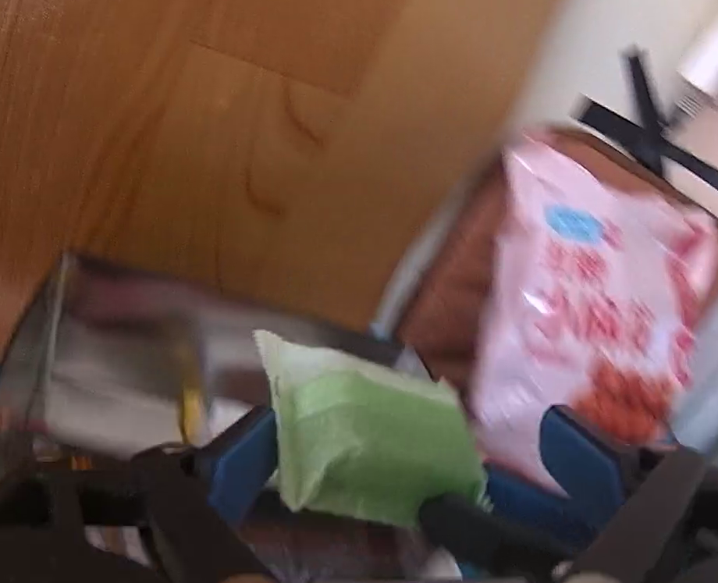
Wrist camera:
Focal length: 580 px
Which one is more distant from the lens: the surface at (649, 68) or the surface at (119, 116)?
a. the surface at (649, 68)
b. the surface at (119, 116)
Answer: a.
Which of the surface at (133, 499) and the surface at (14, 146) is at the greater distance from the camera?
a. the surface at (133, 499)
b. the surface at (14, 146)
Answer: b.
What depth does the camera see the surface at (303, 251) at?
a. 82.0cm
b. 126.5cm
c. 53.2cm
d. 34.5cm
Answer: d.
what is distance of the surface at (156, 93) to the camera
a. 25.4cm
b. 11.0cm
c. 16.7cm
d. 38.5cm
Answer: a.
How far is the surface at (133, 499) located from the surface at (14, 146)?
a. 23.7cm
b. 43.5cm
c. 146.6cm
d. 79.8cm
Answer: a.
Measure the straight-line distance from the surface at (649, 68) to the surface at (378, 469).
a. 61.8cm
b. 196.4cm
c. 34.6cm
d. 110.1cm
Answer: c.
Is the surface at (378, 469) less than 20cm from the camera?
a. No
b. Yes
Answer: b.
